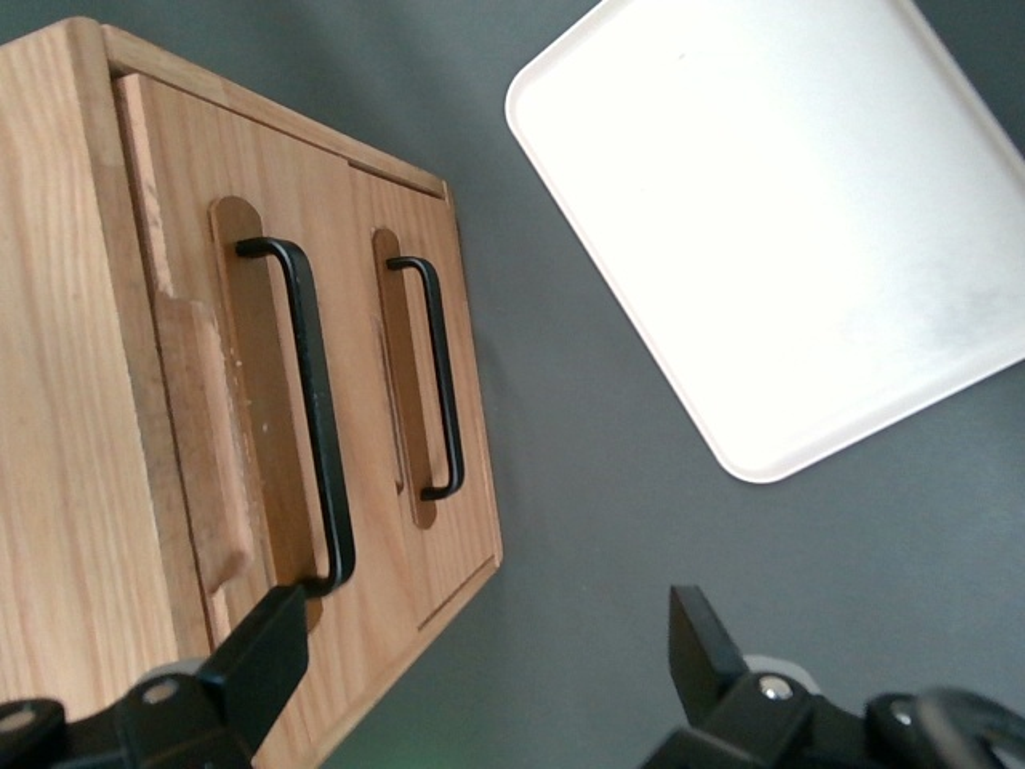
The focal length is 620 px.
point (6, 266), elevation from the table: 13.4 inches
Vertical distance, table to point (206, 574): 12.8 inches
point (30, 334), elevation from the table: 13.4 inches
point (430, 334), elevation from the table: 4.6 inches
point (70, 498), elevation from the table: 13.5 inches
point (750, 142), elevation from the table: 0.0 inches
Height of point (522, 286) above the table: 0.0 inches
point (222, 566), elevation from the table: 12.5 inches
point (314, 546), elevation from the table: 10.7 inches
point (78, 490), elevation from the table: 13.5 inches
